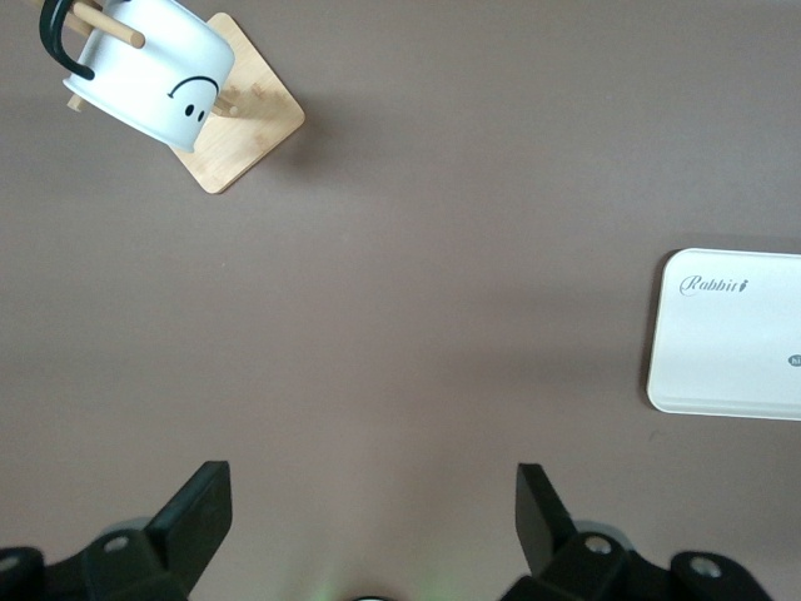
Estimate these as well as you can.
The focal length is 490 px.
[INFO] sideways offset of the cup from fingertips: left: 15.8 centimetres
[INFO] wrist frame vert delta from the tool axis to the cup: up: 19.7 centimetres
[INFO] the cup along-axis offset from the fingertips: 18.3 centimetres
